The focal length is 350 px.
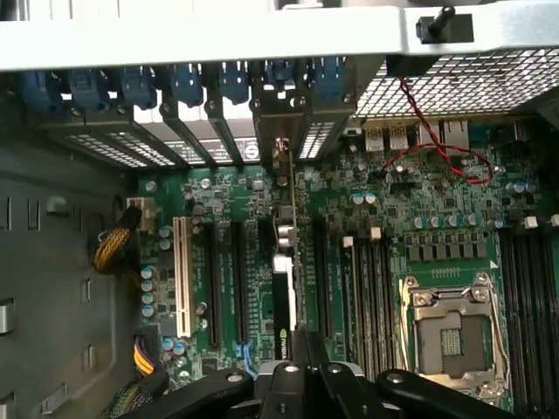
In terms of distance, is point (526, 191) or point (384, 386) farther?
point (526, 191)

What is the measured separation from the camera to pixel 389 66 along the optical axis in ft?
0.453

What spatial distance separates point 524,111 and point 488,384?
0.655ft

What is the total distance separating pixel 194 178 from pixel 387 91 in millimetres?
152

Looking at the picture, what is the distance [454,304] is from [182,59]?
0.805 ft

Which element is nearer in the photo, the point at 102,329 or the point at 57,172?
the point at 57,172

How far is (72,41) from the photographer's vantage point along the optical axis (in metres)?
0.113

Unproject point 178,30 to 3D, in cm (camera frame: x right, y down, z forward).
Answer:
(-3.3, -6.1, 11.4)

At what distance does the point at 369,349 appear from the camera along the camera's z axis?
0.256m

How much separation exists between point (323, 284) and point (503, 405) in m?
0.163

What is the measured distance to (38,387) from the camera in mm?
156

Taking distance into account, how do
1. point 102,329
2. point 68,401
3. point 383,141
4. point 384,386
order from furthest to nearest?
point 383,141 → point 102,329 → point 68,401 → point 384,386

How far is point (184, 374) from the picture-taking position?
0.254 metres

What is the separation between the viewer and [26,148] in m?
0.155

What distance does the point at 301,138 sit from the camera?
0.196 metres

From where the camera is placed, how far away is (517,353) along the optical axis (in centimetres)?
25.8

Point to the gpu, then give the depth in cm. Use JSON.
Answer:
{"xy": [286, 270], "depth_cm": 18.9}

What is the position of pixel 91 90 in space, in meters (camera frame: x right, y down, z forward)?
(-0.078, -0.051, 0.141)
